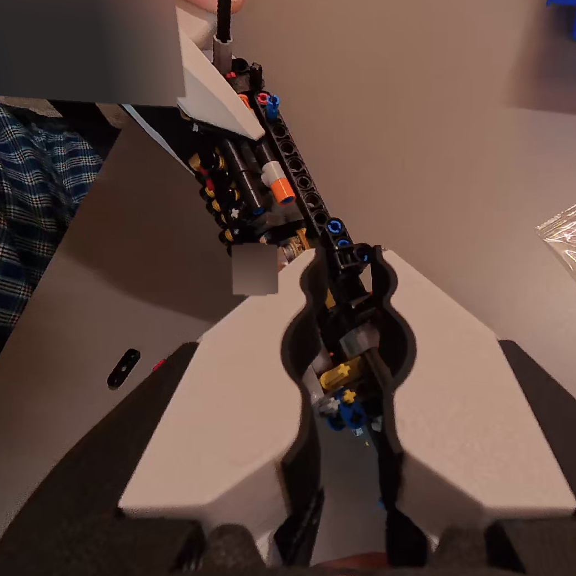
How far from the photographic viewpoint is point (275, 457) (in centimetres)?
7.0

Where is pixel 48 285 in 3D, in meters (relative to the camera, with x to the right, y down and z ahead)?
(-0.152, 0.000, 0.318)

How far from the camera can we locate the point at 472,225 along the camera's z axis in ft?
0.779

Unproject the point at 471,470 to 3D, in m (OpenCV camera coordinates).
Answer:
(0.028, 0.028, 0.064)

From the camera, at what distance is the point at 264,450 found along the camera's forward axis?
0.235 feet

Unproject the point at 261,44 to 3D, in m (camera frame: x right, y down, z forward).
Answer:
(-0.016, -0.183, 0.349)

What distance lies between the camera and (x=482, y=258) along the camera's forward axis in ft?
0.749

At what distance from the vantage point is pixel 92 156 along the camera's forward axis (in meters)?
0.454

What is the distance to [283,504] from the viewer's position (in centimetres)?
7.1

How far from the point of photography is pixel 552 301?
0.208 m

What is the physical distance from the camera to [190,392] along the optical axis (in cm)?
8.4

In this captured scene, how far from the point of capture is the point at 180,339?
0.270 metres
